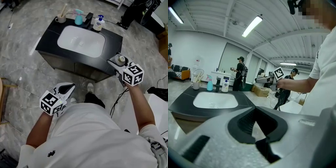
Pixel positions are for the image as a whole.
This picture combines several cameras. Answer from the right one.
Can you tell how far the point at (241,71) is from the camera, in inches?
70.4 in

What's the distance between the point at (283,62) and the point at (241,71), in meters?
3.144 m

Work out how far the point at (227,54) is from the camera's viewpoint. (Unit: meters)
2.557 m

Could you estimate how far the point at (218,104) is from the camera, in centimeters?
39.7 cm

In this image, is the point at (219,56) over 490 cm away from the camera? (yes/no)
no

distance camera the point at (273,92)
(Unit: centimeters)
406.4 cm

